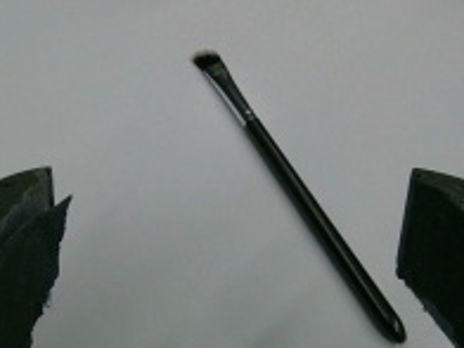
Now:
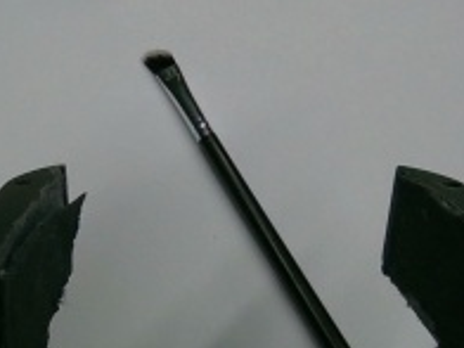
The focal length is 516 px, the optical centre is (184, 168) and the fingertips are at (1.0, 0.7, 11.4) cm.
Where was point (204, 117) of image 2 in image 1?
[249, 106]
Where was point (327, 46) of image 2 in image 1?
[359, 51]
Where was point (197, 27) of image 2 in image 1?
[240, 33]
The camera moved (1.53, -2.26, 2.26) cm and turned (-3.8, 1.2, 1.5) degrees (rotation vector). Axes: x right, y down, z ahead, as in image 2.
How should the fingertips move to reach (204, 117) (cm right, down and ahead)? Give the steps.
Same point in image 1: (249, 106)
Lens distortion: small
With the camera's turn undone = (249, 106) rotated by (3.8, -1.2, -1.5) degrees = (237, 70)
Shift in y = 70 - 117 = -47 px
Pixels from centre = 70 - 168 = -98 px
Depth = (focal length * move down - pixels from centre * move ahead) / shift = (516 * (-2.26) - (-98) * 2.26) / (-47) = (-1166.16 - (-221.48)) / (-47) = -944.68 / (-47) = 20.1 cm
Right of the camera = (x - centre x) * depth / focal length = (204 - 184) * 20.1 / 516 = 0.8 cm
Down from the camera = (y - centre y) * depth / focal length = (117 - 168) * 20.1 / 516 = -2.0 cm
From the fingertips = (right, down, depth) - fingertips = (0.8, -2.0, 20.1) - (1.0, 0.7, 11.4) = (-0.2, -2.7, 8.7) cm
Between the fingers? no
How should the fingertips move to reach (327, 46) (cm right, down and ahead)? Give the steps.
Same point in image 1: (359, 51)
Lens distortion: small
With the camera's turn undone = (359, 51) rotated by (3.8, -1.2, -1.5) degrees = (346, 11)
Shift in y = 11 - 46 = -35 px
Pixels from centre = 11 - 168 = -157 px
Depth = (focal length * move down - pixels from centre * move ahead) / shift = (516 * (-2.26) - (-157) * 2.26) / (-35) = (-1166.16 - (-354.82)) / (-35) = -811.34 / (-35) = 23.2 cm
Right of the camera = (x - centre x) * depth / focal length = (327 - 184) * 23.2 / 516 = 6.4 cm
Down from the camera = (y - centre y) * depth / focal length = (46 - 168) * 23.2 / 516 = -5.5 cm
From the fingertips = (right, down, depth) - fingertips = (6.4, -5.5, 23.2) - (1.0, 0.7, 11.4) = (5.4, -6.2, 11.8) cm
Between the fingers? no
